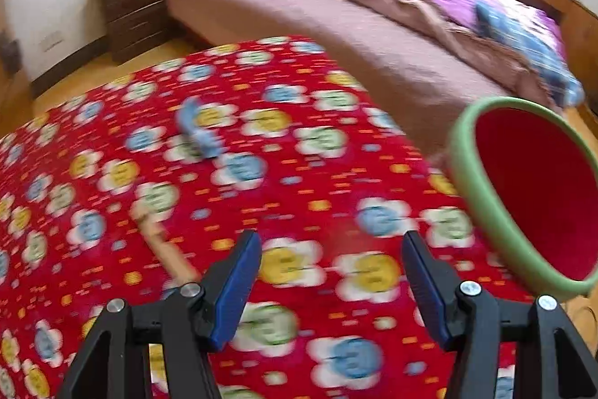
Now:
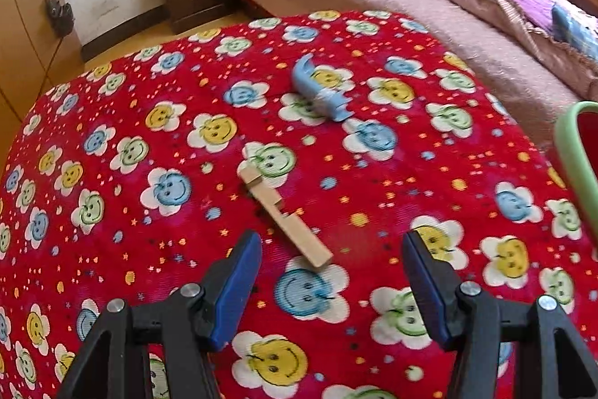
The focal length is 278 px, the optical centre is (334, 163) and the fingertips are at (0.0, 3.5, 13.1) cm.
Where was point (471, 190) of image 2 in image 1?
[334, 210]
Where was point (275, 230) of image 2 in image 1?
[158, 257]
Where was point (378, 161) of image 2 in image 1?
[244, 190]
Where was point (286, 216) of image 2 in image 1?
[166, 245]
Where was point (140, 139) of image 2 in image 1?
[68, 185]
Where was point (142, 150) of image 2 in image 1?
[70, 195]
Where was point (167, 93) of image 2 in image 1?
[87, 142]
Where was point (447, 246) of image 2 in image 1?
[300, 265]
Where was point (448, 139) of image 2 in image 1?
[316, 162]
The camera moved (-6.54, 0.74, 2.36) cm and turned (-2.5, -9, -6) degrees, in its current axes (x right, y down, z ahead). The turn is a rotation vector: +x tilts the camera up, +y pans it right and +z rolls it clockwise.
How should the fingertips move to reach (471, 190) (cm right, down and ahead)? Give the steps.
Match in image 1: (334, 210)
Lens distortion: too large to triangulate
Depth: about 17.0 cm
Right of the camera: about 9.2 cm
Down from the camera: about 1.9 cm
From the fingertips = (right, down, depth) - fingertips = (9.2, 1.9, 17.0) - (0.0, 3.5, 13.1) = (9.2, -1.6, 3.9) cm
Is that point where the fingertips would close? no
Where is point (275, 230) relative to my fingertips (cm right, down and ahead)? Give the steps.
Match in image 1: (158, 257)
Lens distortion: too large to triangulate
Depth: about 15.0 cm
Right of the camera: about -3.3 cm
Down from the camera: about 3.8 cm
From the fingertips = (right, down, depth) - fingertips = (-3.3, 3.8, 15.0) - (0.0, 3.5, 13.1) = (-3.3, 0.3, 1.9) cm
Is that point where the fingertips would close? no
